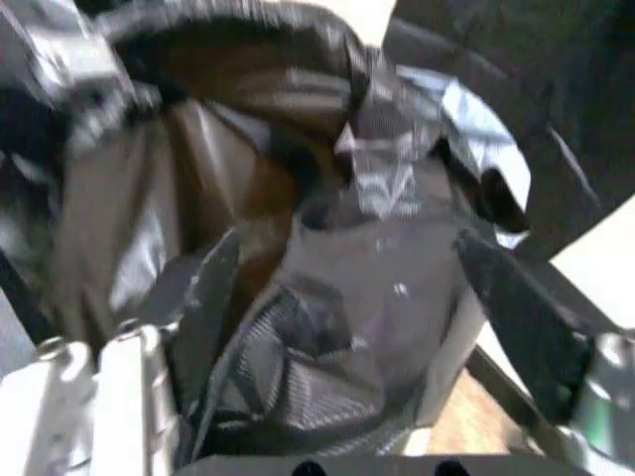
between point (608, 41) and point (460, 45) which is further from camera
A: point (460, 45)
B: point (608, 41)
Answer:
A
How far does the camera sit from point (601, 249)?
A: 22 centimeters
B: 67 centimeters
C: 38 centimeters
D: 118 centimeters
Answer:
C
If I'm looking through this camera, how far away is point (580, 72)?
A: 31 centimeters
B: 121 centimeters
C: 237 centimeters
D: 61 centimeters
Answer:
A
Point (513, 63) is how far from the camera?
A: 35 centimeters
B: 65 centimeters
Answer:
A
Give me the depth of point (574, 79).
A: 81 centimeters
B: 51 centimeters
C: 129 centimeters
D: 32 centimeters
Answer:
D
